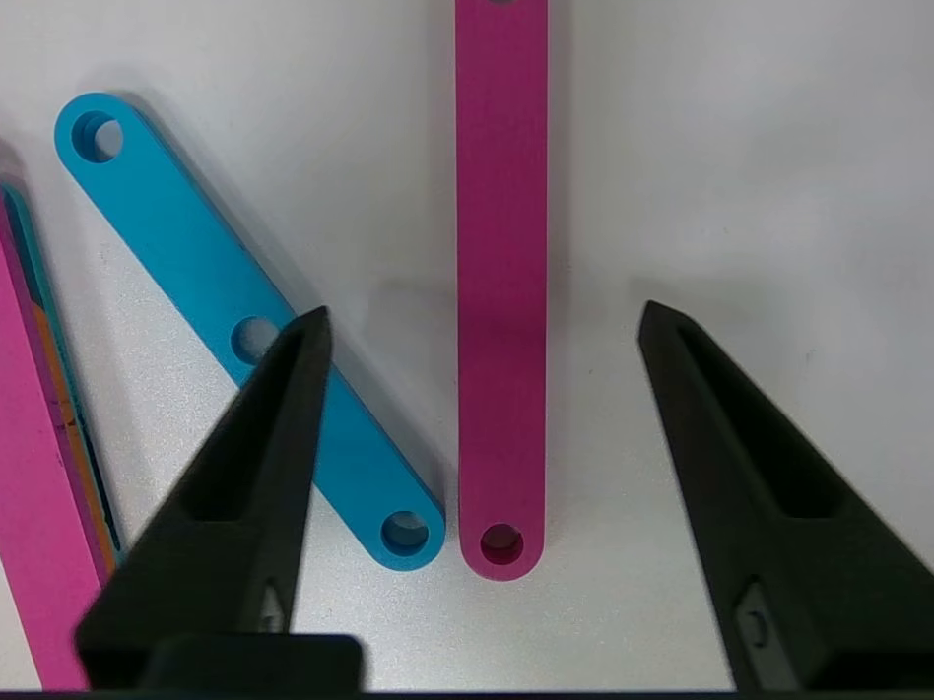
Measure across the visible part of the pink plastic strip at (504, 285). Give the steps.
Physical size ≈ 1.8 cm
Edge pixels: (457, 285), (546, 285)
Apparent size = 546 - 457 = 89 px
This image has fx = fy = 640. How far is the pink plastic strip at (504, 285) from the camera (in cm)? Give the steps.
Distance from the camera = focal length · physical size / apparent size = 640 · 1.8 / 89 = 12.9 cm
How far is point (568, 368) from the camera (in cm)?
13.6
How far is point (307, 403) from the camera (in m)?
0.114
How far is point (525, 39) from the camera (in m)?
0.122
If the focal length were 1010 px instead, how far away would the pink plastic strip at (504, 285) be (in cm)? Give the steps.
Distance from the camera = focal length · physical size / apparent size = 1010 · 1.8 / 89 = 20.4 cm
